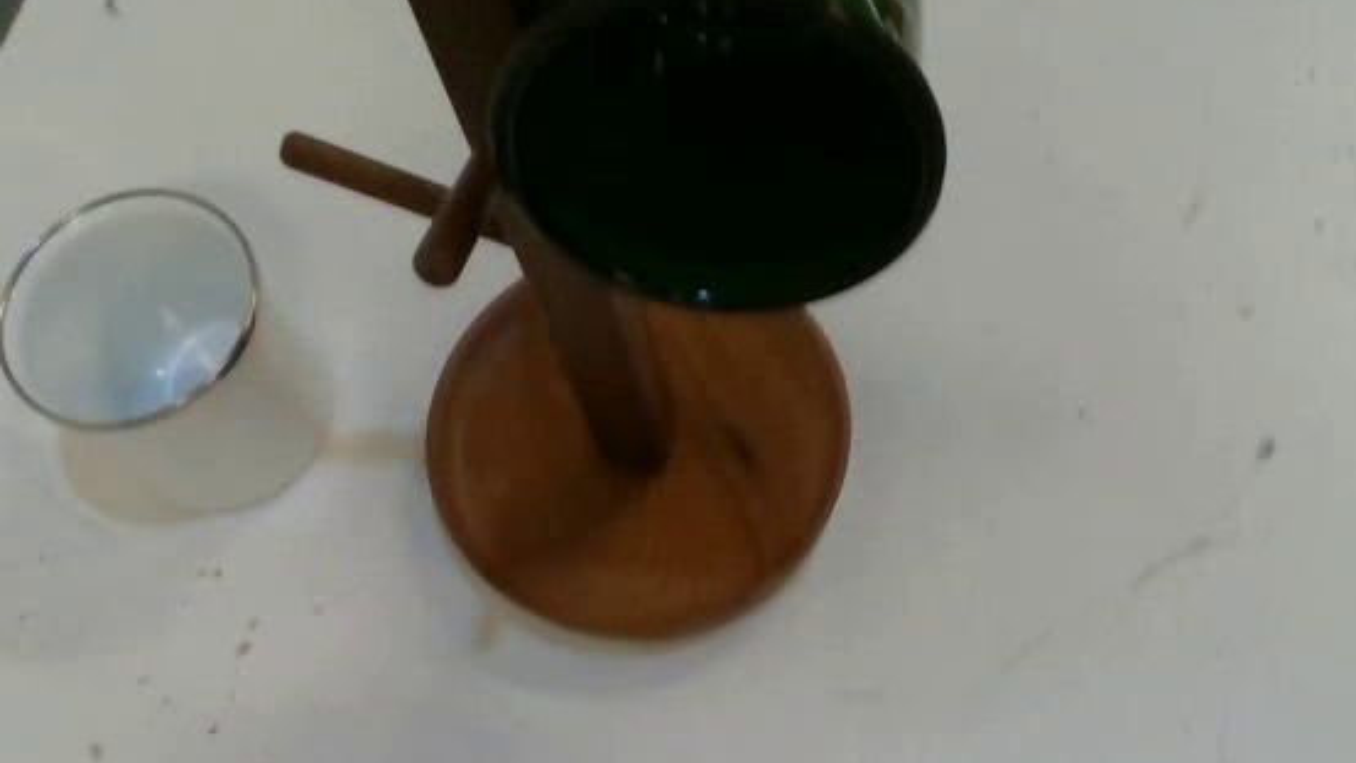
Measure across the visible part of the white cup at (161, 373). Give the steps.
Real span ≈ 10.9 cm
Endpoints: (74, 214), (235, 506)
Span in pixels = sqrt((235 - 74)^2 + (506 - 214)^2) = 333 px
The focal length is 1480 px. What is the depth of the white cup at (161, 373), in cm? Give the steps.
Distance from the camera = focal length * real span / span in pixels = 1480 * 10.9 / 333 = 48.4 cm
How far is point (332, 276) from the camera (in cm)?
57.6
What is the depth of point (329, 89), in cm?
60.7
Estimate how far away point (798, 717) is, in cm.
49.6
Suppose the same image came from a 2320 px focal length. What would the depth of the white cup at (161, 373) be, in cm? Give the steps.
Distance from the camera = focal length * real span / span in pixels = 2320 * 10.9 / 333 = 75.9 cm
